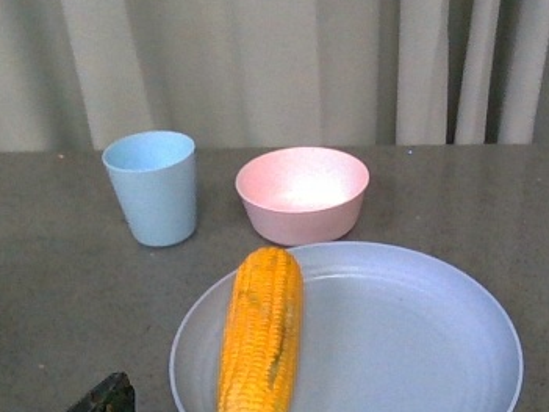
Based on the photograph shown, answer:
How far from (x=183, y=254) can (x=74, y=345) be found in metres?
0.13

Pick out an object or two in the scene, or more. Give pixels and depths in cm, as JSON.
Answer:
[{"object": "corn", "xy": [261, 348], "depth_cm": 37.0}, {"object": "plate", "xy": [418, 364], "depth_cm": 40.3}]

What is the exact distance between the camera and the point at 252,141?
29.08 inches

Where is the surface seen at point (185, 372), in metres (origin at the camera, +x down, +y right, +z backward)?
(0.104, -0.055, -0.390)

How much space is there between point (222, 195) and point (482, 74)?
302 millimetres

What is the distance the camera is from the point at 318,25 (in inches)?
25.13

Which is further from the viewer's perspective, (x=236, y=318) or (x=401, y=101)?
(x=401, y=101)

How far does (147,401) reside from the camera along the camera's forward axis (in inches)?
15.82

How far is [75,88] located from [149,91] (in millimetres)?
95

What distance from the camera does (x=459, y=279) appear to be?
44.2 cm

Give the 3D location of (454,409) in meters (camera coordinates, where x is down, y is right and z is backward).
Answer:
(0.125, 0.110, -0.367)

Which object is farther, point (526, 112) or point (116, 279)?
point (526, 112)

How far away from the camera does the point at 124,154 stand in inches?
22.08

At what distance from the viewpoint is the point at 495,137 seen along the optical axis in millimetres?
710

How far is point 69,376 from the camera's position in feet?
1.40

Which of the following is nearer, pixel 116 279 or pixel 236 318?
pixel 236 318

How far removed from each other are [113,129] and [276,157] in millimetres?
226

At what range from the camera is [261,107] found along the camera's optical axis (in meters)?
0.71
